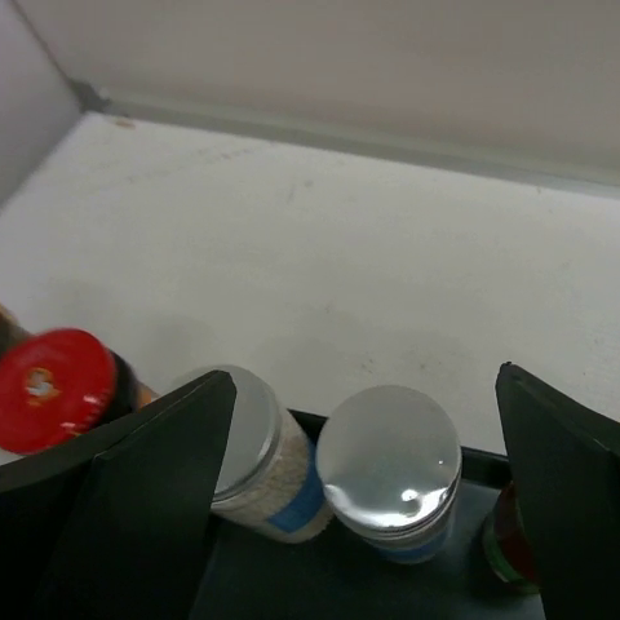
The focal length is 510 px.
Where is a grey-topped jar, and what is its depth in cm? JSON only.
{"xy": [388, 444], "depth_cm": 20.2}
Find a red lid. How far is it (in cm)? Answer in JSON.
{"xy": [49, 388], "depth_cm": 24.8}
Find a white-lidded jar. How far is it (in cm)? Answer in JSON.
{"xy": [268, 490], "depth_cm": 22.4}
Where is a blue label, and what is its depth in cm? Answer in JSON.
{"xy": [308, 500], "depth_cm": 27.0}
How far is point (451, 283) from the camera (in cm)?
41.5
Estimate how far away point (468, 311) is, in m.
0.400
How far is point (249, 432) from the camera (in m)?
0.211
